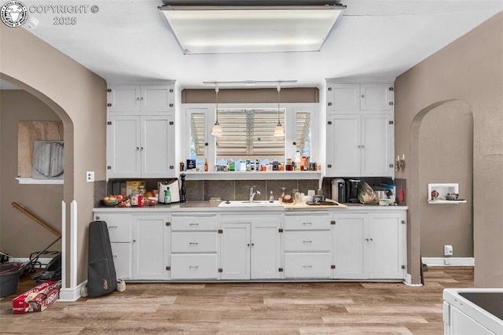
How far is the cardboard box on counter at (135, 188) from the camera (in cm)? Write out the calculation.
Edge pixels: (125, 188), (144, 188)
Actual size ≈ 26.8 cm
Size in the image = 144 - 125 = 19 px
Focal length ≈ 300 px
Distance from the camera = focal length × actual size / size in the image = 300 × 26.8 / 19 = 423.2 cm
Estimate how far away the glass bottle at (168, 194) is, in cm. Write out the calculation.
Edge pixels: (167, 187), (167, 203)
Actual size ≈ 22.4 cm
Size in the image = 203 - 187 = 16 px
Distance from the camera = focal length × actual size / size in the image = 300 × 22.4 / 16 = 420.0 cm
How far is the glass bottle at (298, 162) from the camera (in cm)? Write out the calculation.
Edge pixels: (298, 150), (298, 170)
Actual size ≈ 28.6 cm
Size in the image = 170 - 150 = 20 px
Distance from the camera = focal length × actual size / size in the image = 300 × 28.6 / 20 = 429.0 cm
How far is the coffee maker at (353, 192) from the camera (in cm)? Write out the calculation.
Edge pixels: (353, 178), (351, 203)
Actual size ≈ 33.7 cm
Size in the image = √((353 - 351)² + (203 - 178)²) = 25 px
Distance from the camera = focal length × actual size / size in the image = 300 × 33.7 / 25 = 404.4 cm
